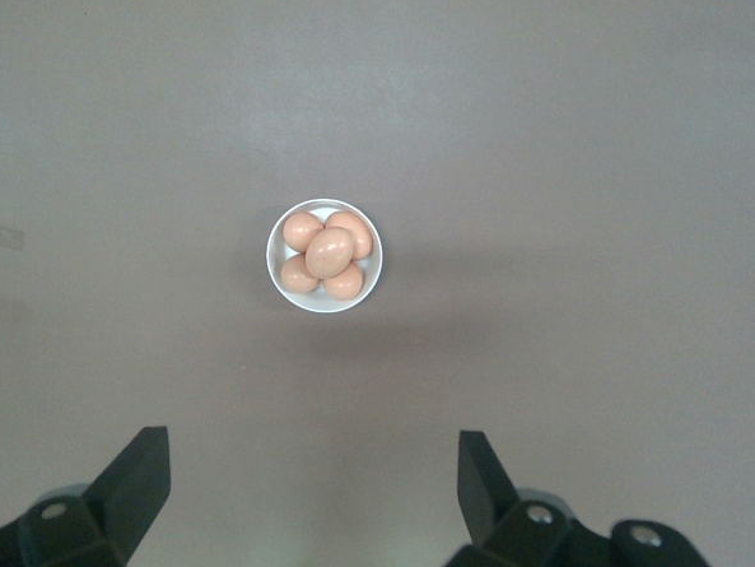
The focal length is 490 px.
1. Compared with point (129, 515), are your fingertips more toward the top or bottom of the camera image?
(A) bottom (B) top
B
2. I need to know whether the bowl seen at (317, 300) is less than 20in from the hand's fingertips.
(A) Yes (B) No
A
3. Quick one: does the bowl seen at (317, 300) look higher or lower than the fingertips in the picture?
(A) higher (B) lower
A
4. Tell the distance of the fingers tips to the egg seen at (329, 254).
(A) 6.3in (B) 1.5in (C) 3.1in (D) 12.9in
D
